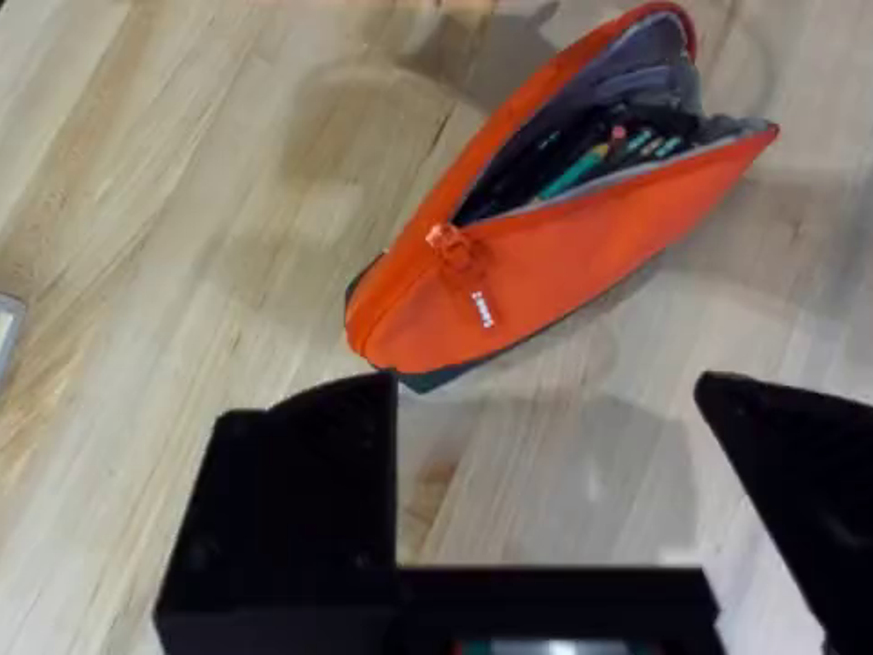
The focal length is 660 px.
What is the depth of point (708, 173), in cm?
30.0
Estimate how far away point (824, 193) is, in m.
0.375
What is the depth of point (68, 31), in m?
0.444
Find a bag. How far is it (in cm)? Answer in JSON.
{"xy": [546, 242], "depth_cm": 30.1}
